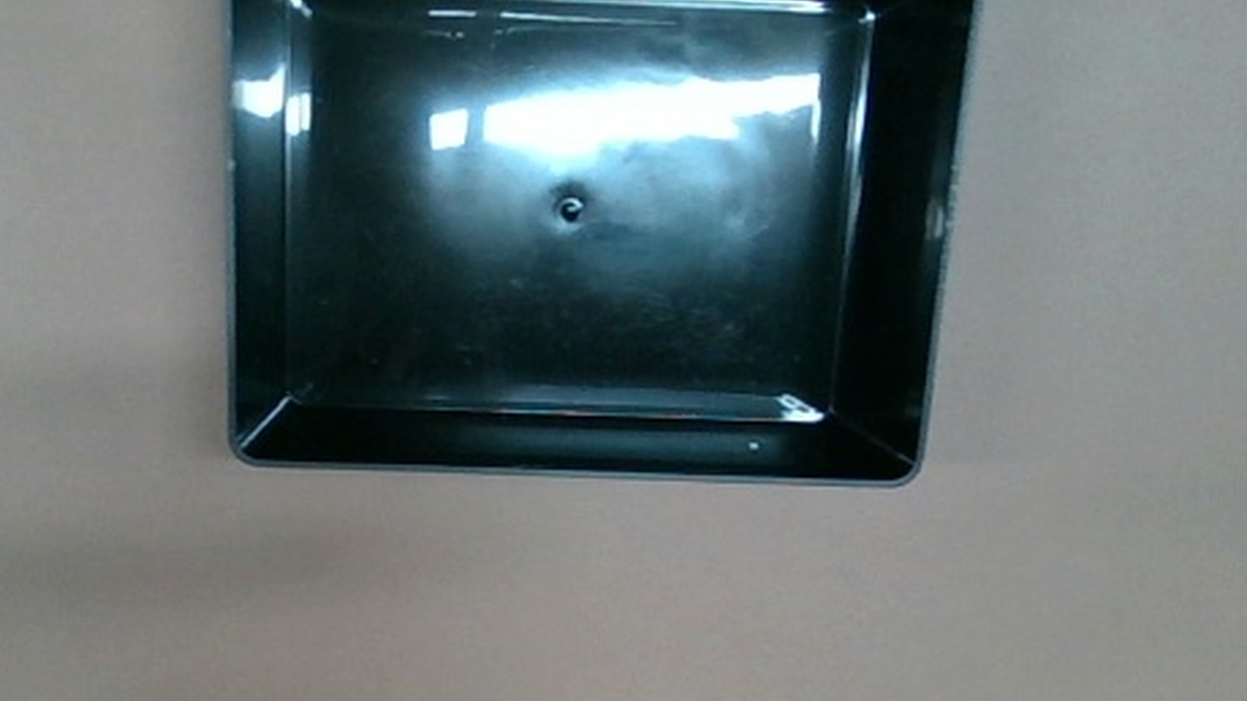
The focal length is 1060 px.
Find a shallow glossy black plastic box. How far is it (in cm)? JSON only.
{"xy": [593, 188], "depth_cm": 55.8}
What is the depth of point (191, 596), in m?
0.61
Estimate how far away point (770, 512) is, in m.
0.60
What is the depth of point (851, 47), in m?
0.54
